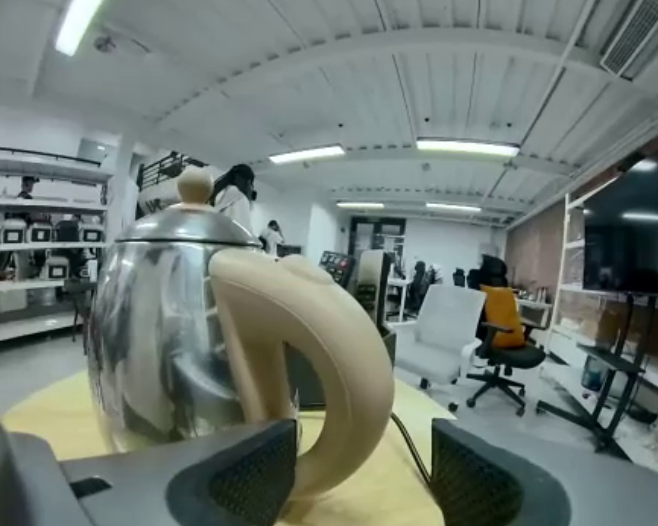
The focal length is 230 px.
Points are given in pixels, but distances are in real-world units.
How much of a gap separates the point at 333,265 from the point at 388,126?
3.42m

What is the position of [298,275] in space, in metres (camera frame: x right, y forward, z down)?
(-0.013, 0.096, 0.005)

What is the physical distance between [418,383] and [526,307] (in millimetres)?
3221

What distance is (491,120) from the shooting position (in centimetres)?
224.7

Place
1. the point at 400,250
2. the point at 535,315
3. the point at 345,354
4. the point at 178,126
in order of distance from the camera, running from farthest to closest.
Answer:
the point at 400,250 → the point at 178,126 → the point at 535,315 → the point at 345,354

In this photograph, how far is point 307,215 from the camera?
5.22m

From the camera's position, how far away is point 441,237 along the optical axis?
15.763ft

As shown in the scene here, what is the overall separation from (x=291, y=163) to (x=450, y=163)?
2.94 m

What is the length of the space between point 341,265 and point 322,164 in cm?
464.9

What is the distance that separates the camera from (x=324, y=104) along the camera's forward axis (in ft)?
8.96

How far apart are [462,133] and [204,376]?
12.047ft

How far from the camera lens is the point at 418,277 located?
403.6 centimetres

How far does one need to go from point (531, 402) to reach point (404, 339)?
1207 mm

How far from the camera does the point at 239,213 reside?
140.8cm

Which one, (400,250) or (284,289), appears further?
(400,250)

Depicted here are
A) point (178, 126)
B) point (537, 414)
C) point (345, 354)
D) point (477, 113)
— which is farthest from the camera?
point (178, 126)

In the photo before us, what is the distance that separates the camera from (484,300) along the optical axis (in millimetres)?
1282

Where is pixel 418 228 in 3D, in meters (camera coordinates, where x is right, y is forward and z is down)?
(2.006, 5.027, -0.823)

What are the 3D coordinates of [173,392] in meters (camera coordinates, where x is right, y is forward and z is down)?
(-0.081, 0.095, 0.061)

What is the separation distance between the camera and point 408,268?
508.5cm

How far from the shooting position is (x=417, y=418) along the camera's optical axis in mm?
230

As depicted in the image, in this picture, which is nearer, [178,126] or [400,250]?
[178,126]

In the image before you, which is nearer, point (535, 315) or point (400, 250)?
point (535, 315)
